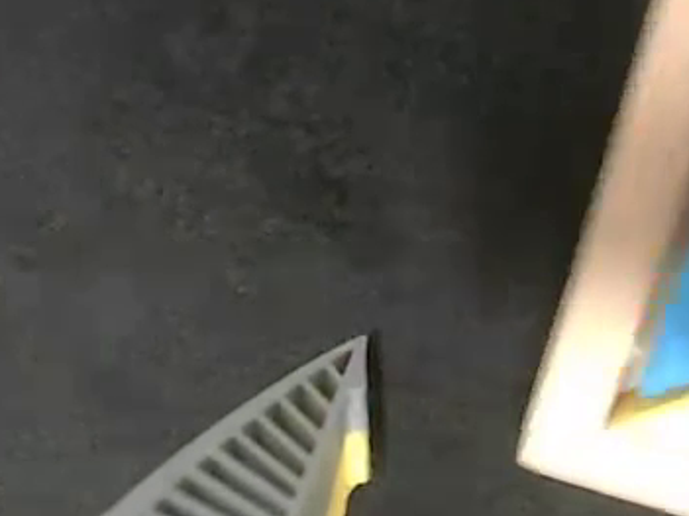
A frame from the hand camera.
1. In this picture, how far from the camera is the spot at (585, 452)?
12.4 centimeters
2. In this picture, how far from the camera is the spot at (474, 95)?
11.7 centimeters
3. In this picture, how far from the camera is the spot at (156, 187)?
13.6 centimeters
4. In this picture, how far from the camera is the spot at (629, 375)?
12.1 centimeters
